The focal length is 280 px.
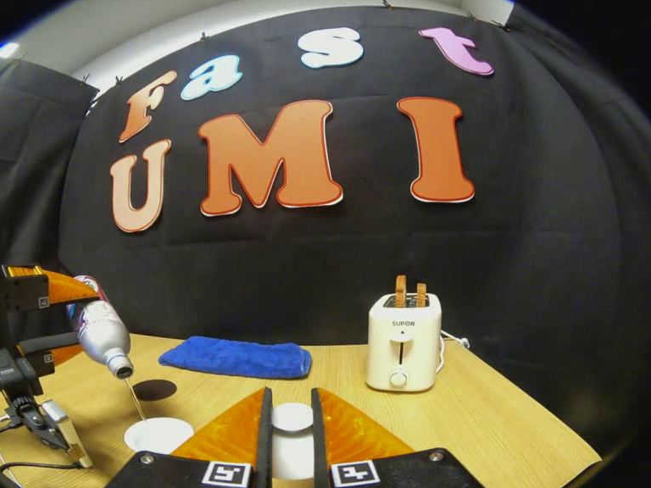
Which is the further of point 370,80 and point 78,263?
point 78,263

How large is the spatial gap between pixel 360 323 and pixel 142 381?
0.488 metres

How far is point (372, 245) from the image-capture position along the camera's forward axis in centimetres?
55.5

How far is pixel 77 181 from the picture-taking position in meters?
0.736

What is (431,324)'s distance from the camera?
0.340m

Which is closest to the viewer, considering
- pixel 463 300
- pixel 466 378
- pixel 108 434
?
pixel 108 434

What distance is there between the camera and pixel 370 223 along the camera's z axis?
552 millimetres

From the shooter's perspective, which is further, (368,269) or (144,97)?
(144,97)

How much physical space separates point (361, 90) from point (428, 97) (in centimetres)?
15.7

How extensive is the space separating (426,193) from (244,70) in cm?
64.6

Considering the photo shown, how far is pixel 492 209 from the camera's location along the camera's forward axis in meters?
0.488

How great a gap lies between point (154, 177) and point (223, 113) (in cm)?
29.2

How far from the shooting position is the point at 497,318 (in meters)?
0.499

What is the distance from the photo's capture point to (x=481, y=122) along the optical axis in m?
0.475

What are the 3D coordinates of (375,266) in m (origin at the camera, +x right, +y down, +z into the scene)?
(0.105, 0.052, 0.559)

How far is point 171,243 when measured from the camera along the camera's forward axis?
638 mm

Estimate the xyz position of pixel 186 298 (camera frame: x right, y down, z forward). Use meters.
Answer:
(-0.364, 0.159, 0.628)
